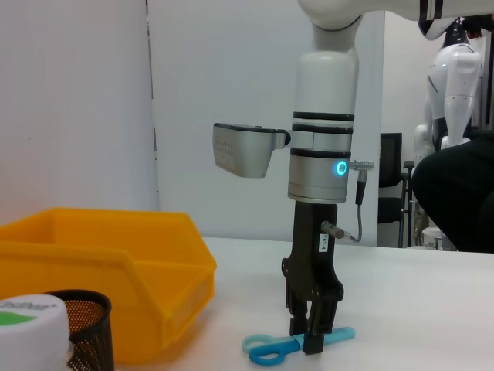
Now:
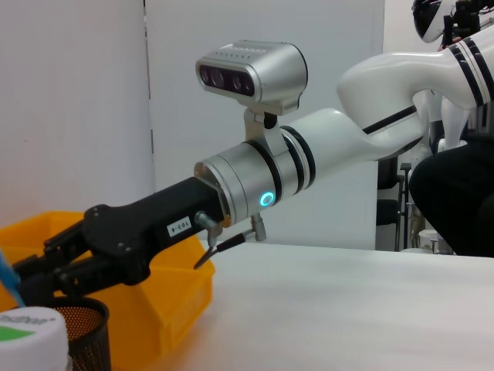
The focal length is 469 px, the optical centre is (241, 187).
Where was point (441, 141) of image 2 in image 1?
[444, 138]
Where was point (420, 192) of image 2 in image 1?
[422, 190]
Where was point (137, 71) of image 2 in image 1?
[139, 69]
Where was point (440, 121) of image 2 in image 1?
[443, 119]
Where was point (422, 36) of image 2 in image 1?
[425, 34]
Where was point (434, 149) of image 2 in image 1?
[437, 146]
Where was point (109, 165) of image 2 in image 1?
[112, 162]
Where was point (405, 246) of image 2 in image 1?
[409, 244]
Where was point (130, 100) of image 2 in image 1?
[133, 99]
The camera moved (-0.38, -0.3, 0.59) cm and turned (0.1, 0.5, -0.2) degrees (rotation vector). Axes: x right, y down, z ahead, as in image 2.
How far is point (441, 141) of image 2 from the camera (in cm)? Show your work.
Same point in image 1: (444, 138)
Lens distortion: small
Without the rotation = (444, 138) rotated by (-0.1, -0.5, 0.2) degrees = (439, 140)
Shift in x = 439 - 441 = -2 px, too small to triangulate
Depth by eye ≈ 181.9 cm
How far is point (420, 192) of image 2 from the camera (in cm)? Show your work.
Same point in image 1: (422, 190)
Lens distortion: small
Without the rotation = (422, 190) rotated by (-0.1, -0.5, 0.2) degrees = (417, 191)
Shift in x = 417 - 420 = -3 px, too small to triangulate
Depth by eye ≈ 116.6 cm
